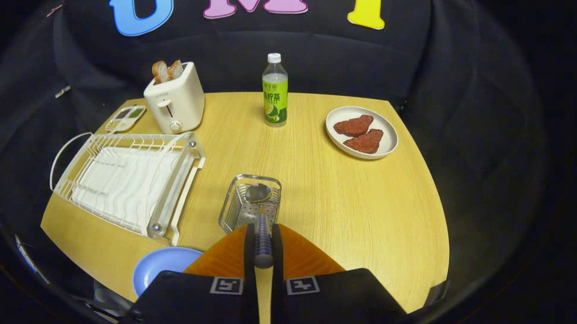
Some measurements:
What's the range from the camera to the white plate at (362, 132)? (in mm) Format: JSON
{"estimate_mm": 449}

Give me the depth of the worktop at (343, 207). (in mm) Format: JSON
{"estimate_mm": 325}

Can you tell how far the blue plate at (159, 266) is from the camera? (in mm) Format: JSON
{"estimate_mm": 215}

